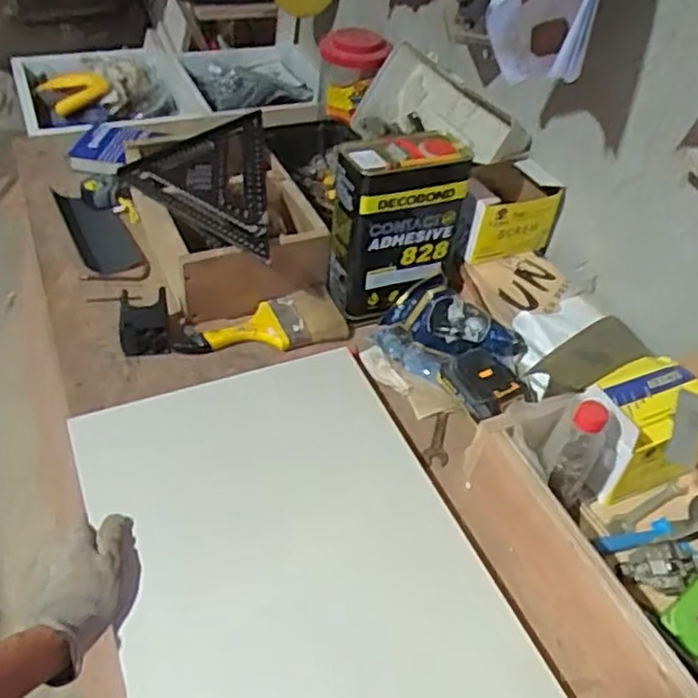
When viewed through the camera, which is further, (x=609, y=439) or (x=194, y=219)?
(x=194, y=219)

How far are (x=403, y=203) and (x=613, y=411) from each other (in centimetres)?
36.6

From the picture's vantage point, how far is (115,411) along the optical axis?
0.823 m

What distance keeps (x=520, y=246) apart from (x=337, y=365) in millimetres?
340

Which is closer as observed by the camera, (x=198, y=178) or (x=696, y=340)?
(x=696, y=340)

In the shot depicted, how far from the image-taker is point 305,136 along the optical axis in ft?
4.277

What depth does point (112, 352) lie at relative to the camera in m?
0.915

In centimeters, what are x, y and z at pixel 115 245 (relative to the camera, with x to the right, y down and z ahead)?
(-37.6, -16.7, 111.1)

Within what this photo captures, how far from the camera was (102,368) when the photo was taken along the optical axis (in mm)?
901

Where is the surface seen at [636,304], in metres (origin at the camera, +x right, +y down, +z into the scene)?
(0.386, -0.060, 0.928)

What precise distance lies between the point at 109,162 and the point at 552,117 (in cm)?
74.8

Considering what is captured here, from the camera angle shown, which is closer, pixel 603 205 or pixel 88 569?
pixel 88 569

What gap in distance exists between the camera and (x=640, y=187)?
2.869ft

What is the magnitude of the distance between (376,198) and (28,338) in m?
1.572

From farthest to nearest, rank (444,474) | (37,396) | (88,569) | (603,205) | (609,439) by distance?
(37,396)
(603,205)
(444,474)
(609,439)
(88,569)

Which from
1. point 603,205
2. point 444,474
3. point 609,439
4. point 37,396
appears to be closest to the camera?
point 609,439

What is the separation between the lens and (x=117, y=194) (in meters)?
1.150

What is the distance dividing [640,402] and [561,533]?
0.601ft

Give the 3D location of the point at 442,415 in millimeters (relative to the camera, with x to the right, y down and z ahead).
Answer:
(122, 87, 898)

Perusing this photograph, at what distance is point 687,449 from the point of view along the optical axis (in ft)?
2.475

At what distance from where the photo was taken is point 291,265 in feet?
3.231

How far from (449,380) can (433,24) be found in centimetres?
73.4

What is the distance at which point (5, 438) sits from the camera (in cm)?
187.7
